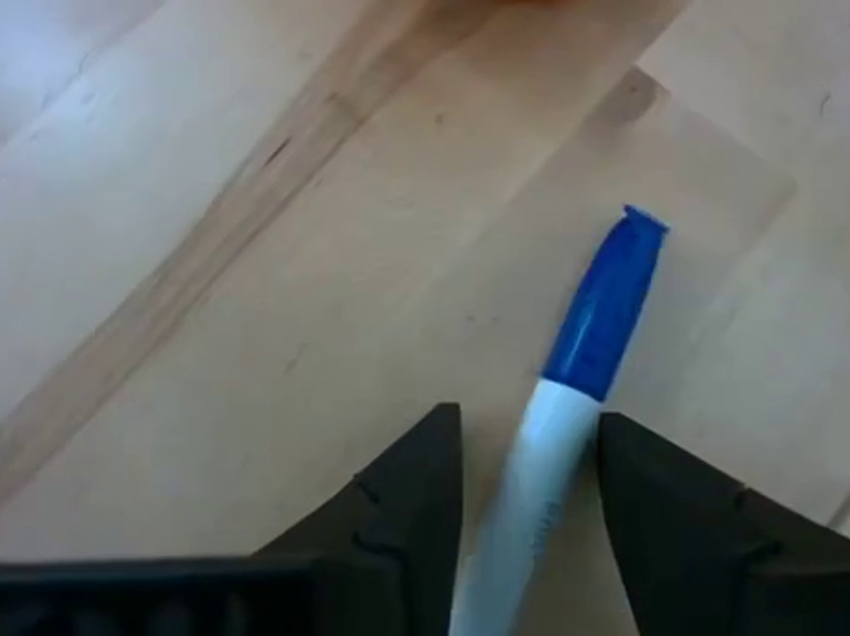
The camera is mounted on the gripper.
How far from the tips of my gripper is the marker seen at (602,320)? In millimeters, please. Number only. 26
